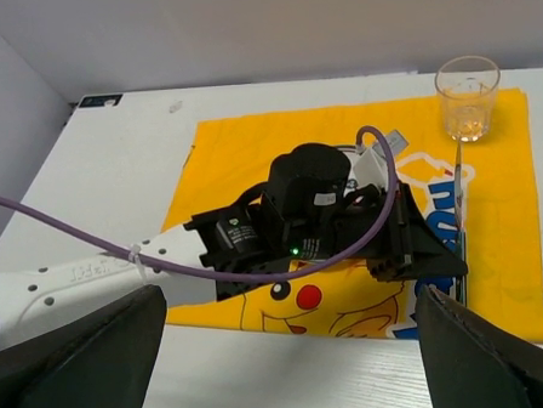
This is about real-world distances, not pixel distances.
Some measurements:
Prompt: Determine the distance from point [316, 249] to point [215, 353]. A rough figure will do.
Response: roughly 24 centimeters

Prompt: Need depth of point [39, 28] from the camera. A rough figure will do.
Response: It's about 96 centimeters away.

Prompt: Point [215, 353] and point [316, 249]: which is further from the camera?
Response: It would be point [215, 353].

Prompt: Point [407, 323] or point [253, 149], farther from camera?
Response: Point [253, 149], I'd say.

Prompt: If I'm looking through this camera, how far away is point [251, 55]? A rough figure will do.
Response: Its depth is about 88 centimeters.

Prompt: How far apart, point to point, are point [407, 323] and point [147, 182]? A rough figure will do.
Response: Straight line: 52 centimeters.

Prompt: What distance separates point [147, 182] from the camera? A rough figure will do.
Response: Its depth is about 86 centimeters.

